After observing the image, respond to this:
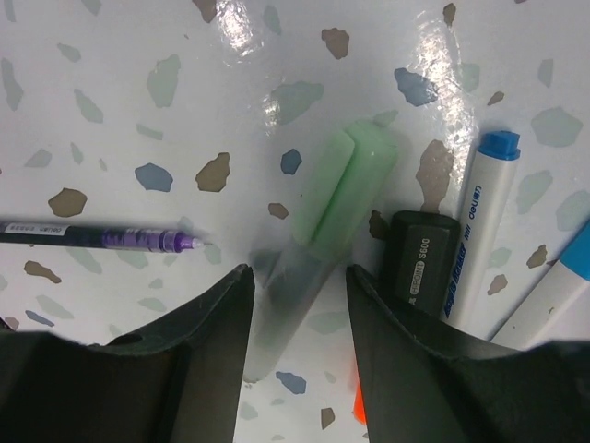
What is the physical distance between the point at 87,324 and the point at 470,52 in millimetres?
213

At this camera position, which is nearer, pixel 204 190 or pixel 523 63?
pixel 523 63

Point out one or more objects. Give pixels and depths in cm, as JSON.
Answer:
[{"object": "thin dark pen", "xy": [101, 237], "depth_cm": 15.4}, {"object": "table", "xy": [120, 101], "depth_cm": 13.4}, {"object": "green-and-orange highlighter", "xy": [332, 194], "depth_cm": 13.0}]

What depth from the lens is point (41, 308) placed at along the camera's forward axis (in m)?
0.191

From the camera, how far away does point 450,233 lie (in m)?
0.127

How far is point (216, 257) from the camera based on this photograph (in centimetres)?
15.9

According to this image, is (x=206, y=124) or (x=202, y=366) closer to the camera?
(x=202, y=366)

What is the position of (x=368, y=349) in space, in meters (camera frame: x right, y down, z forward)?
(0.019, 0.035, 0.104)

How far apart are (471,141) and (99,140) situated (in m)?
0.139

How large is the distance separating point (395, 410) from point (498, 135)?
0.087m

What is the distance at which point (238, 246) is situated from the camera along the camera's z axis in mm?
154

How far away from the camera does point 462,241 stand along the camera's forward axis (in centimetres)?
13.1

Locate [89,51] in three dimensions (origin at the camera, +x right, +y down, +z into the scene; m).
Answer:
(-0.076, -0.062, 0.127)

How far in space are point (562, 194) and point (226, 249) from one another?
0.423 feet

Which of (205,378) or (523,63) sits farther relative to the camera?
(523,63)

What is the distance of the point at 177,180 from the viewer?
0.145 meters

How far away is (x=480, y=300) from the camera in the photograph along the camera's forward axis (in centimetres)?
14.9

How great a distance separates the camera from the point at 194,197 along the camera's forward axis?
0.147m
